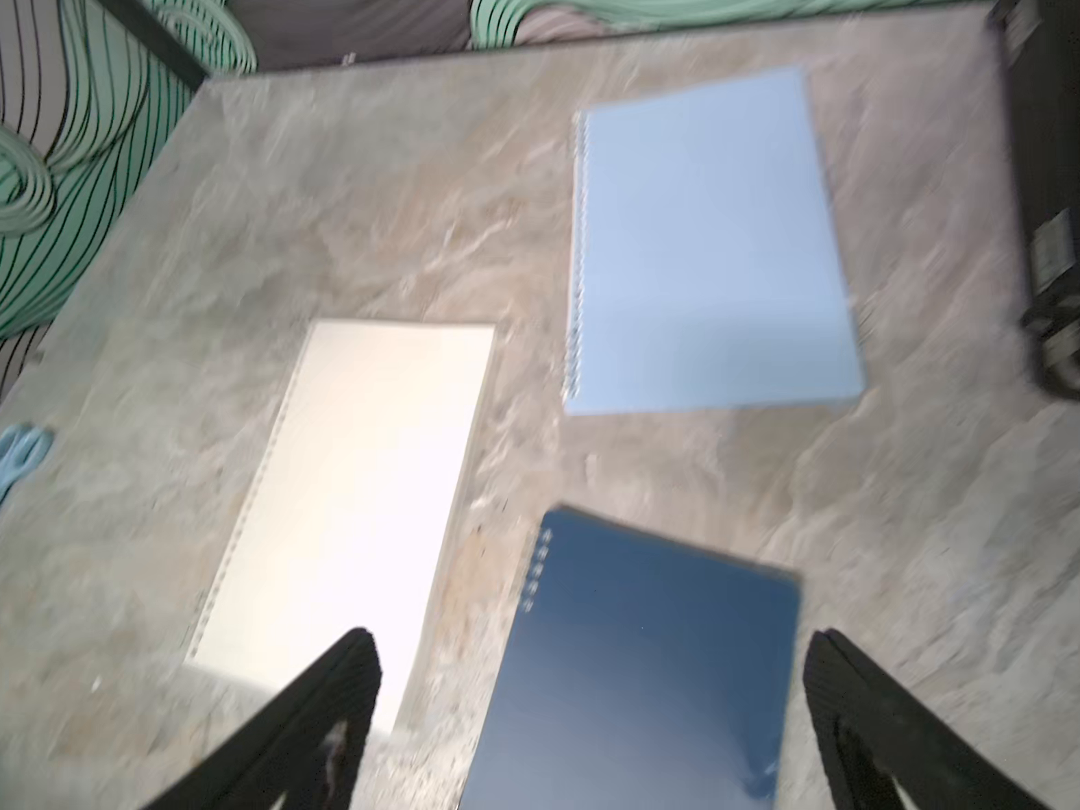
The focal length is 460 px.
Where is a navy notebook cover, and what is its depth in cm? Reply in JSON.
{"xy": [635, 715], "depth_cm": 25.1}
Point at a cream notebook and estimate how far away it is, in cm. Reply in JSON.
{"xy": [329, 563], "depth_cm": 32.7}
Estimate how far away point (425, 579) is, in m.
0.306
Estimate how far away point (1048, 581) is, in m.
0.231
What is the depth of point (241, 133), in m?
0.569
